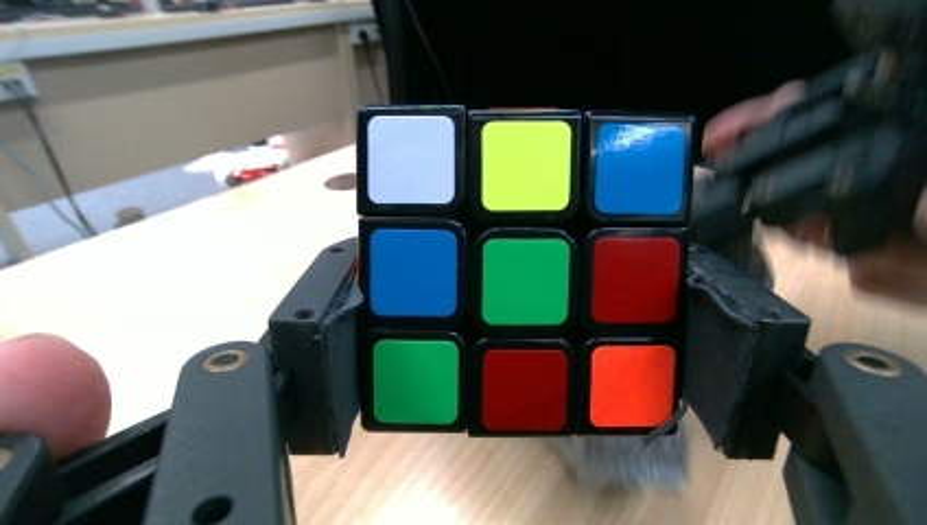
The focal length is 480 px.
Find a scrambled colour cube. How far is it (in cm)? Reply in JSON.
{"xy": [525, 267], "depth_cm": 8.8}
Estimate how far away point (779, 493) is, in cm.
19.6
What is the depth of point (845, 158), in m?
0.157
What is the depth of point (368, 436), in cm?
22.7
